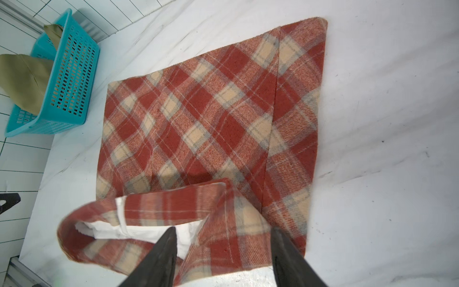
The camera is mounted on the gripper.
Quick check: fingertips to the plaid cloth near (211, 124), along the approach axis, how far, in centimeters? Measured along the approach axis, the fingertips are short of the plaid cloth near (211, 124) by 20.3 centimeters.
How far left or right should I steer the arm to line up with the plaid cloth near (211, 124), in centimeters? The horizontal offset in the image from the tool tip to the plaid cloth near (211, 124) is 2.5 centimeters to the left.
